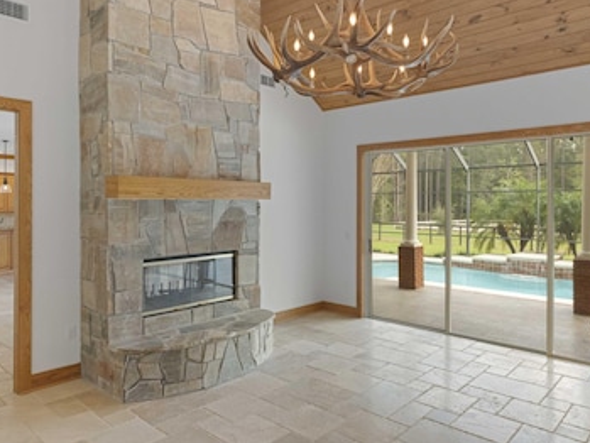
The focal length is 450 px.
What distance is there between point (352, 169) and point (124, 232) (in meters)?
3.24

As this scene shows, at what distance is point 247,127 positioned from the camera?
4.80 metres

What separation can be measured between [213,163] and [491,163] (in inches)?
121

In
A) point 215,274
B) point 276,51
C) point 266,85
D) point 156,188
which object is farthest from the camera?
point 266,85

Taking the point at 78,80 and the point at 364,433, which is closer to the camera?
the point at 364,433

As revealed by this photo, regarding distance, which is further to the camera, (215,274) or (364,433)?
(215,274)

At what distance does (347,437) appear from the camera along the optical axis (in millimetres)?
3050

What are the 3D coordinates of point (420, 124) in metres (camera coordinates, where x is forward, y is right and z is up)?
(5.41, 1.53, 1.19)

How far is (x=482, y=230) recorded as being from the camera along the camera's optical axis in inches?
204

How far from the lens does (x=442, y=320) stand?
5.64 m

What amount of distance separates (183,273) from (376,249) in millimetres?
2736

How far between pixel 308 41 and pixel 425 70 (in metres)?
0.77

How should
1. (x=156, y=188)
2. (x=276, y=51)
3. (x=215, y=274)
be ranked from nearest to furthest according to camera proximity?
(x=276, y=51) → (x=156, y=188) → (x=215, y=274)

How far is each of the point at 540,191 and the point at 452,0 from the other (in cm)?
218

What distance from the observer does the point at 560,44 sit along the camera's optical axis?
13.0 ft

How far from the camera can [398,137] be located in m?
5.63

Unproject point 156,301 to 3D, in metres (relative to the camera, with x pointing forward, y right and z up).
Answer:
(4.23, -1.23, -0.72)

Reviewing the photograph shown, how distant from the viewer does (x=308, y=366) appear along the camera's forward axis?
437 centimetres

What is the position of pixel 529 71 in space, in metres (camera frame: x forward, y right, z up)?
(4.41, 2.39, 1.52)

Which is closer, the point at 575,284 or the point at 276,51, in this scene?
the point at 276,51

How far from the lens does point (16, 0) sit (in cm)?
382

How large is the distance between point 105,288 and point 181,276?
0.76m

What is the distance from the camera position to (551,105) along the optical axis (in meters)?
4.33
